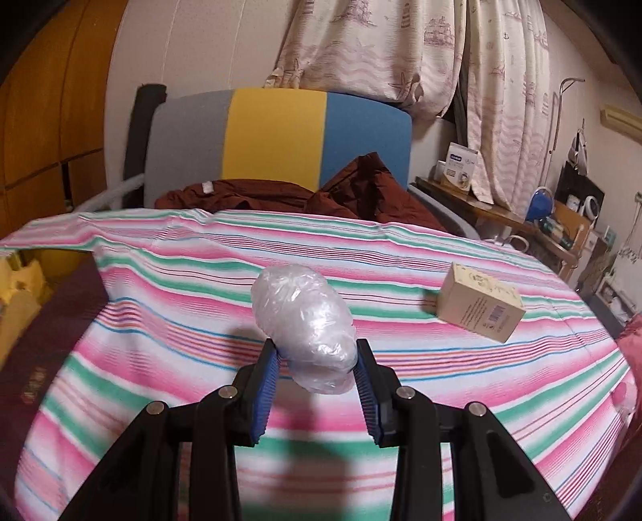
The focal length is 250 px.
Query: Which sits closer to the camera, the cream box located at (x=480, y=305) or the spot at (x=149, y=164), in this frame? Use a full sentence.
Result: Of the cream box located at (x=480, y=305) and the spot at (x=149, y=164), the camera is closer to the cream box located at (x=480, y=305).
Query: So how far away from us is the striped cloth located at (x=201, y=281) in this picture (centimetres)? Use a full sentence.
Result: From the lens, the striped cloth located at (x=201, y=281) is about 23.3 cm away.
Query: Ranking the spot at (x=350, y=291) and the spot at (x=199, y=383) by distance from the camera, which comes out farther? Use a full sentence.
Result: Comparing the spot at (x=350, y=291) with the spot at (x=199, y=383), the object at greater depth is the spot at (x=350, y=291).
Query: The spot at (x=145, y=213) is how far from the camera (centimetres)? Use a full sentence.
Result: Relative to the camera, the spot at (x=145, y=213) sits at a depth of 37.8 cm.
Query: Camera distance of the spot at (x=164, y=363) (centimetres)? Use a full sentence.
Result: Relative to the camera, the spot at (x=164, y=363) sits at a depth of 14.4 cm.
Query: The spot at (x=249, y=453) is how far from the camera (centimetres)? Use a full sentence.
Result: The spot at (x=249, y=453) is at a depth of 10.9 cm.
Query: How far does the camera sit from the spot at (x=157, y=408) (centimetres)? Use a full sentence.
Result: The distance from the camera to the spot at (x=157, y=408) comes out to 6.2 cm.
